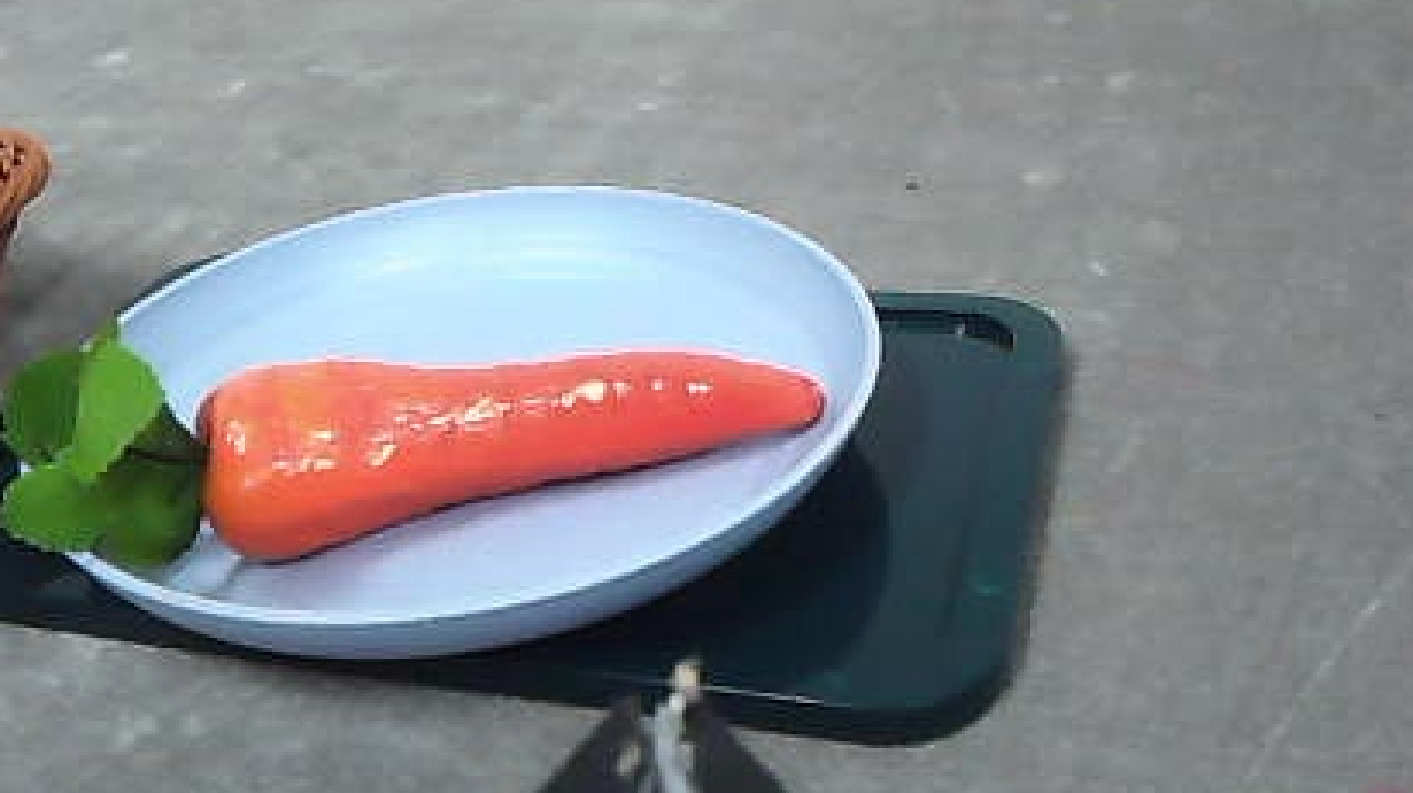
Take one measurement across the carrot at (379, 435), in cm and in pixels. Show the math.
True size ≈ 11.5 cm
Opposite edges: (204, 481), (704, 352)
Size in the image = √((704 - 204)² + (481 - 352)²) = 516 px
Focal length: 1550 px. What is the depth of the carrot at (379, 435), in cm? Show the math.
Depth = focal length × true size / size in the image = 1550 × 11.5 / 516 = 34.5 cm
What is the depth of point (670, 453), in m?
0.354
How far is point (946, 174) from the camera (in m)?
0.501
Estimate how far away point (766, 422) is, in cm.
35.6
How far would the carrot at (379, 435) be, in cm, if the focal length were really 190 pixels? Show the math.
Depth = focal length × true size / size in the image = 190 × 11.5 / 516 = 4.2 cm
